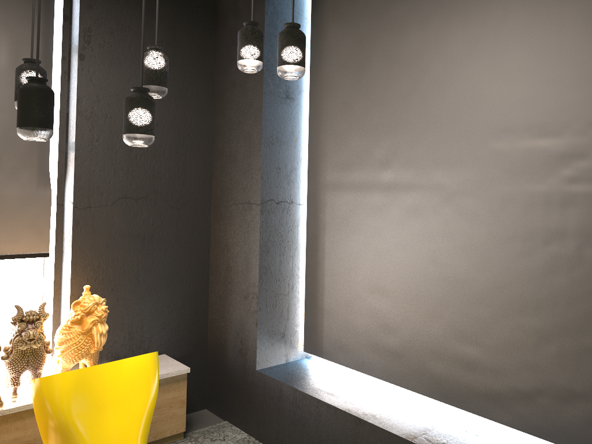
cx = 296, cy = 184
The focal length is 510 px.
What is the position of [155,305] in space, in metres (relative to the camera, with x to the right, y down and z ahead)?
(-1.09, 0.93, 3.94)

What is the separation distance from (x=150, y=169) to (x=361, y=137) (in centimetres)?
162

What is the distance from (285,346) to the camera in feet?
12.8

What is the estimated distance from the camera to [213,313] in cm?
420

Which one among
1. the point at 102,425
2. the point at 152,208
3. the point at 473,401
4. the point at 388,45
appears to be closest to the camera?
the point at 102,425

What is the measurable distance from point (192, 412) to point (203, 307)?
0.84 m

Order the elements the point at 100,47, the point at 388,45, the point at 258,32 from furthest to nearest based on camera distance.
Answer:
the point at 100,47 > the point at 388,45 > the point at 258,32

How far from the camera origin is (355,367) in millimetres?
3568

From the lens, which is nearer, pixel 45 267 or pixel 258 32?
pixel 258 32

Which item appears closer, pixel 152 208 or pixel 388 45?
pixel 388 45

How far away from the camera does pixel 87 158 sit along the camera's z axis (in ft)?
11.8

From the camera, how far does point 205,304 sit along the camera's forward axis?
13.9 ft

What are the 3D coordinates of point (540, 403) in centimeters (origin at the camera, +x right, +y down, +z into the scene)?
(125, 112, 261)

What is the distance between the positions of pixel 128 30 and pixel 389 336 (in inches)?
113

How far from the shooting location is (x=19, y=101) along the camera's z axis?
1.85 m

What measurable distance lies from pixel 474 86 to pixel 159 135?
91.8 inches

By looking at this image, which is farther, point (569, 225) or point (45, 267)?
point (45, 267)

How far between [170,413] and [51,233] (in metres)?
1.56

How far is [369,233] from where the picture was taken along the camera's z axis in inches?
138

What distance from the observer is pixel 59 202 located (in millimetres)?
3697

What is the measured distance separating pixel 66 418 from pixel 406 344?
1969 mm

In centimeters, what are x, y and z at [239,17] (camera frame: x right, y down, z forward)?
(-45, -133, 404)

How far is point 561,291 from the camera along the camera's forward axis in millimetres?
2547
